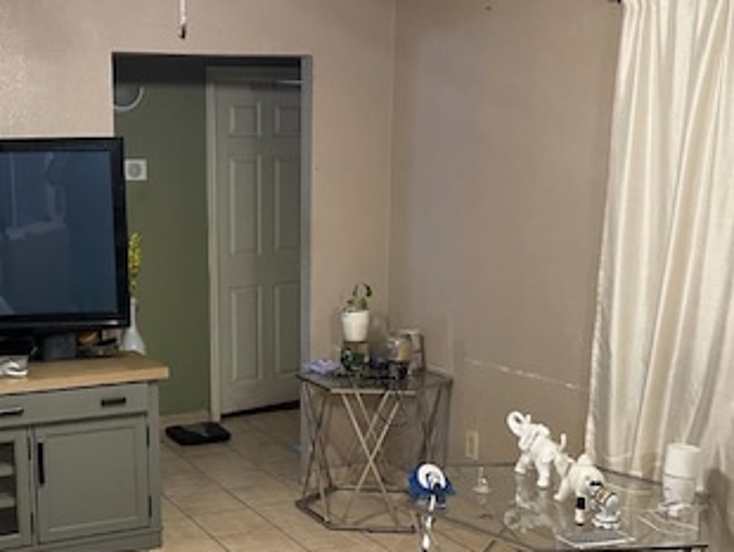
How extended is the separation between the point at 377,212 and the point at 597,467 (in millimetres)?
1924

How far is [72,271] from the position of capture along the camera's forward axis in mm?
4079

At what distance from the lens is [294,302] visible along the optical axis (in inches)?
249

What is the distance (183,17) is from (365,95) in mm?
1045

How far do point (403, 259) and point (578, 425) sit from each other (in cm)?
135

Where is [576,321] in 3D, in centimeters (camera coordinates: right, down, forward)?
(75, 17, 400)

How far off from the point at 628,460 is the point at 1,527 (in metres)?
2.27

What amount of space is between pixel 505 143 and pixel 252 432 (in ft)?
7.69

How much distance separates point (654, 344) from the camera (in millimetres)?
3505

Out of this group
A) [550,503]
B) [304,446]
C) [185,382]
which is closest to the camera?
[550,503]

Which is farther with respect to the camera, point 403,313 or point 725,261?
point 403,313

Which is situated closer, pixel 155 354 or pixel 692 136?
pixel 692 136

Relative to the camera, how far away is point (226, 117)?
5797 mm

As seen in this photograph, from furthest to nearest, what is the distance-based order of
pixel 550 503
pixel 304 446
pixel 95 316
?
1. pixel 304 446
2. pixel 95 316
3. pixel 550 503

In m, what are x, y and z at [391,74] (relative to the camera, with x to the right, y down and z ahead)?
(0.10, -0.93, 5.04)

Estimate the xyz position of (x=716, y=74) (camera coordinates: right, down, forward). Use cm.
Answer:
(101, -58, 333)

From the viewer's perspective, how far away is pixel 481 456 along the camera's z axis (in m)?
4.50

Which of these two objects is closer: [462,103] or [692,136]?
[692,136]

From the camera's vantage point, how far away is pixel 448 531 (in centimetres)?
439

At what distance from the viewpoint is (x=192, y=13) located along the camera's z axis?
4523 mm

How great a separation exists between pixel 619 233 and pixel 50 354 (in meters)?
2.19

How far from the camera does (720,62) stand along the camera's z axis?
3.30m

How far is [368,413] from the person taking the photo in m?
4.94
